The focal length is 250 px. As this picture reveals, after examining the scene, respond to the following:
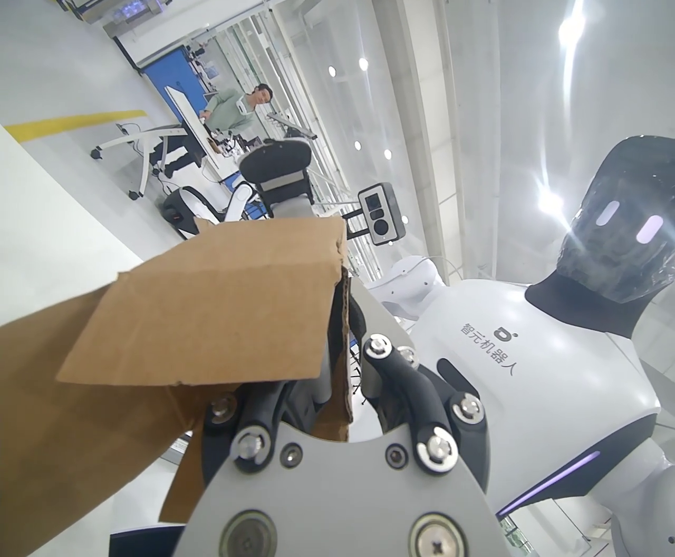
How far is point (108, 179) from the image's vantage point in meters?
1.766

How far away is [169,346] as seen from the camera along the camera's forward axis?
7.1 cm

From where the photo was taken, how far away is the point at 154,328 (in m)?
0.075

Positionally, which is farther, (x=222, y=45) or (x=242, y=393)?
(x=222, y=45)

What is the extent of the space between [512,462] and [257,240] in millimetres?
326

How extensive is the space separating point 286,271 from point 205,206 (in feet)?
8.848

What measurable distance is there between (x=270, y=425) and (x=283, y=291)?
0.039m

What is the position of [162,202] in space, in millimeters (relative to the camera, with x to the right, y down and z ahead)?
(-1762, -738, 2360)

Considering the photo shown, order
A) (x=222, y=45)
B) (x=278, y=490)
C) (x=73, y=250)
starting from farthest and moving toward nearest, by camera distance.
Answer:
1. (x=222, y=45)
2. (x=73, y=250)
3. (x=278, y=490)

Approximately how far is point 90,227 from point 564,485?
0.824 metres

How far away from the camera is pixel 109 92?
253.8 cm

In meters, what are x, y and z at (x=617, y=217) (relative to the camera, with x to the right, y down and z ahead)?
(0.352, -0.079, 0.298)

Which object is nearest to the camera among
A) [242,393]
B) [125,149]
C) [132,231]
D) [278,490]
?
[278,490]

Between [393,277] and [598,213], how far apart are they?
326mm

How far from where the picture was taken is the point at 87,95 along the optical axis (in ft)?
6.784

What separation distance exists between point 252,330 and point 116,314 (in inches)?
1.90

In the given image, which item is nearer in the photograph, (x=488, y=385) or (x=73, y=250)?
(x=488, y=385)

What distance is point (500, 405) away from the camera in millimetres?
263

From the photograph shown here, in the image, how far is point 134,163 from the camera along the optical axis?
2244mm

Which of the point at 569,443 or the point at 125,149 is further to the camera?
the point at 125,149

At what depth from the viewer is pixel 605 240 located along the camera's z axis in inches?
12.03

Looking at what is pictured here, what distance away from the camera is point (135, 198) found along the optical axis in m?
1.916

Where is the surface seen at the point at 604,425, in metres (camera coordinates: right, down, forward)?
(0.256, 0.146, 0.223)
